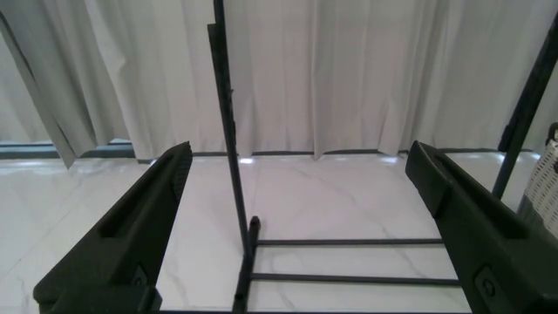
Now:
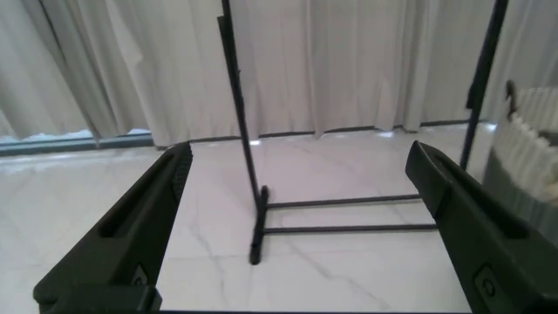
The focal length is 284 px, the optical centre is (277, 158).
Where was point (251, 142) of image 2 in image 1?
[242, 160]
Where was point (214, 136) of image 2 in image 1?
[203, 151]
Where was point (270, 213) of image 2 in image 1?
[260, 252]
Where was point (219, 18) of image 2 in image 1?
[209, 26]
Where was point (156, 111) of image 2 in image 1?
[139, 121]
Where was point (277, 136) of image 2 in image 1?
[272, 155]
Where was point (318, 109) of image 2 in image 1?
[319, 128]
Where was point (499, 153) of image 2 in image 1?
[541, 209]
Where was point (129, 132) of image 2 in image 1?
[108, 141]
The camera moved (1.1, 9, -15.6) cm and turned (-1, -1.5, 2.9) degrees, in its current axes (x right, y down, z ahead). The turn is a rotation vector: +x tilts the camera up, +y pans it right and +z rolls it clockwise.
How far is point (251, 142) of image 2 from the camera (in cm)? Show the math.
In image 1: (242, 160)
Lens distortion: small
With the camera's turn undone = (242, 160) rotated by (1, 1.5, -2.9) degrees = (250, 157)
Disparity in y = 157 - 142 = 15 px
Pixels from centre = 157 - 158 = -1 px
Depth = (focal length × move down - pixels from centre × move ahead) / disparity = (284 × 9 - (-1) × (-15.6)) / 15 = (2556 - 15.6) / 15 = 2540.4 / 15 = 169.4 cm
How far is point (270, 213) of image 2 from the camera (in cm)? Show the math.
In image 1: (260, 252)
Lens distortion: small
With the camera's turn undone = (260, 252) rotated by (1, 1.5, -2.9) degrees = (272, 247)
Disparity in y = 247 - 213 = 34 px
Pixels from centre = 247 - 158 = 89 px
Depth = (focal length × move down - pixels from centre × move ahead) / disparity = (284 × 9 - 89 × (-15.6)) / 34 = (2556 - (-1388.4)) / 34 = 3944.4 / 34 = 116.0 cm
